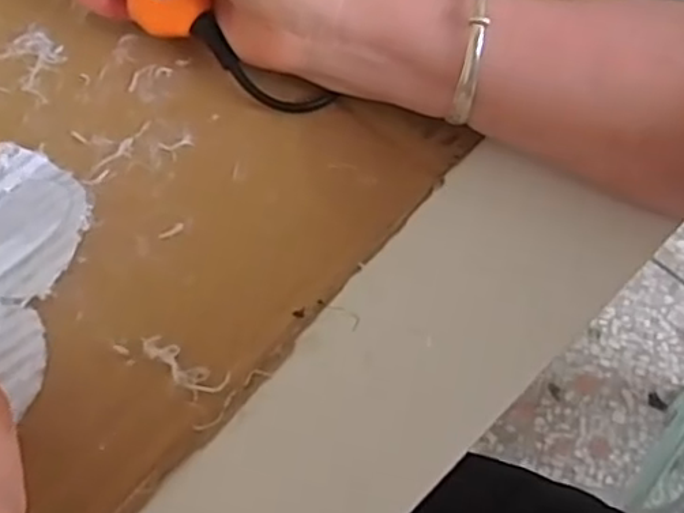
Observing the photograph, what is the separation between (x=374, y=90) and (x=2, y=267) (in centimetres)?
16.8

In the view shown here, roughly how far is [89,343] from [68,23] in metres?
0.164

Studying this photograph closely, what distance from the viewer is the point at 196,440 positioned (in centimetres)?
29.9

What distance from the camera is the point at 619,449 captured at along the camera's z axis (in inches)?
43.45

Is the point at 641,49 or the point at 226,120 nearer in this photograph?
the point at 641,49

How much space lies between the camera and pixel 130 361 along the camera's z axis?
30.5 cm

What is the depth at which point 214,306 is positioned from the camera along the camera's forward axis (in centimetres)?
31.6

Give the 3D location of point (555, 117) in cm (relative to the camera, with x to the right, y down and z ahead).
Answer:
(8.7, -5.7, 31.8)

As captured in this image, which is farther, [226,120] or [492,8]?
[226,120]

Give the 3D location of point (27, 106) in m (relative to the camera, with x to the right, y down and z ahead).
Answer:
(-0.140, -0.067, 0.352)

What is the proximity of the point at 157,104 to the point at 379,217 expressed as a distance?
0.113 metres

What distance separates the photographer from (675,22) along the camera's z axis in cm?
30.9

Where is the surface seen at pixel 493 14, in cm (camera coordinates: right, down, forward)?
(6.3, -10.0, 31.9)

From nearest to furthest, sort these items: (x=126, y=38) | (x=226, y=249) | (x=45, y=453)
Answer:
(x=45, y=453), (x=226, y=249), (x=126, y=38)

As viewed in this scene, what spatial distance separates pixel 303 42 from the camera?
0.328m

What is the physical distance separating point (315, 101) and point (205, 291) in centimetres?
10.3

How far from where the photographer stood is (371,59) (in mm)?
328

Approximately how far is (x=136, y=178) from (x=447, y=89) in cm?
13.7

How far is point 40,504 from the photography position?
0.285 metres

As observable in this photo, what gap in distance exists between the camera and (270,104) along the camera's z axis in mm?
353

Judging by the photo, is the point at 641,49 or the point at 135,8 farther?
the point at 135,8

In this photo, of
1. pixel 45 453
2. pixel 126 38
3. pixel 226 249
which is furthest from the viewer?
pixel 126 38

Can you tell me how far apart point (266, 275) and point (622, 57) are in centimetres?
16.7
